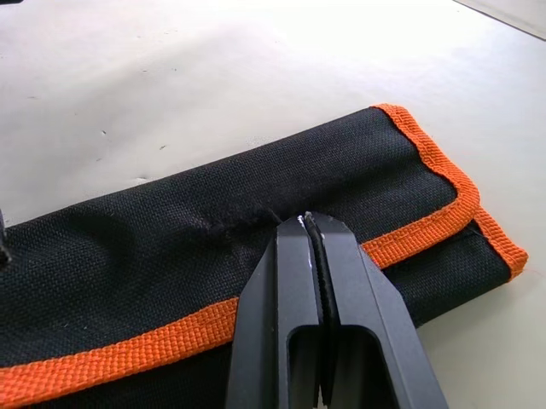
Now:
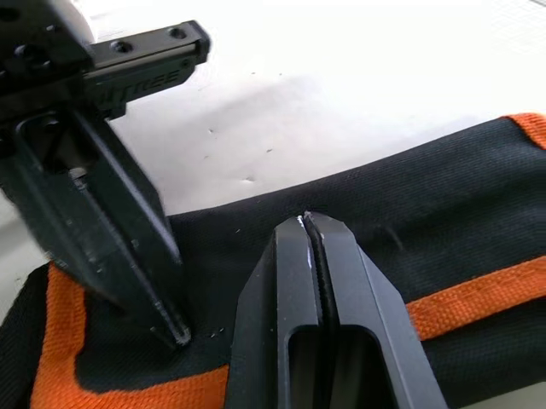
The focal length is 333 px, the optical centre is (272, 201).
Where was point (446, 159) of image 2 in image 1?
[348, 142]
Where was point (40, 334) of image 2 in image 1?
out of view
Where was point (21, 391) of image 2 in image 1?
out of view
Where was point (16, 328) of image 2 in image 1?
out of view
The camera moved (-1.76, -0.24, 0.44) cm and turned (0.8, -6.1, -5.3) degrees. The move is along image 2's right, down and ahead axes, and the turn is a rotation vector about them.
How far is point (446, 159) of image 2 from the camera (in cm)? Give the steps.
Same point in image 1: (348, 142)
Lens distortion: small
Without the rotation = (348, 142) rotated by (-0.8, 6.1, 5.3) degrees = (391, 154)
Disparity in x = 391 − 446 = -55 px
Pixels from centre = 391 − 272 = 119 px
Depth = (focal length × move right − pixels from centre × move ahead) ÷ disparity = (333 × (-1.76) − 119 × 0.44) ÷ (-55) = (-586.08 − 52.36) ÷ (-55) = -638.44 ÷ (-55) = 11.6 cm
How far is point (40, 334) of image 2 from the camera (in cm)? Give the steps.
Same point in image 1: out of view, so can't triangulate
Estimated depth ≈ 9.6 cm
